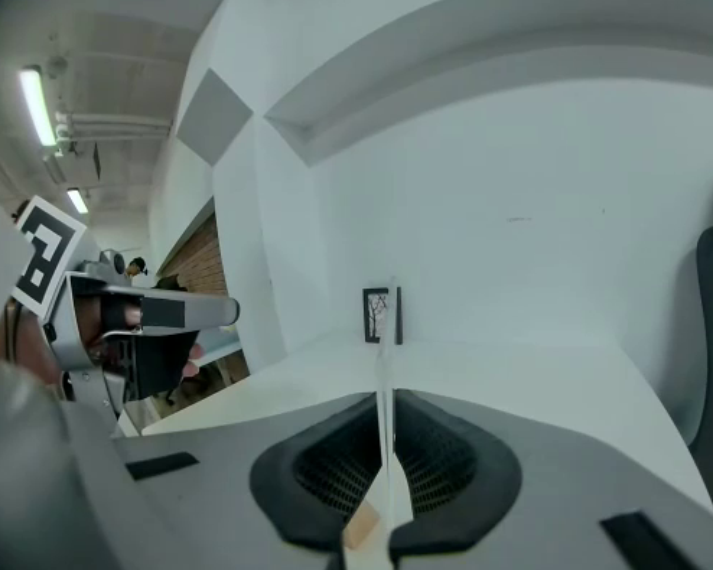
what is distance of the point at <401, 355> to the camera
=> 49 centimeters
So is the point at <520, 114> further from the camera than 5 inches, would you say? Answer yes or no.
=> yes
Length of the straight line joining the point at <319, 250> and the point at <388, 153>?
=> 36 centimeters
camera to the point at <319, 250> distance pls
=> 71 centimeters
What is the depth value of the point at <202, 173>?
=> 103 centimeters
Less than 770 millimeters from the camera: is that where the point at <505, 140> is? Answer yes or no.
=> yes
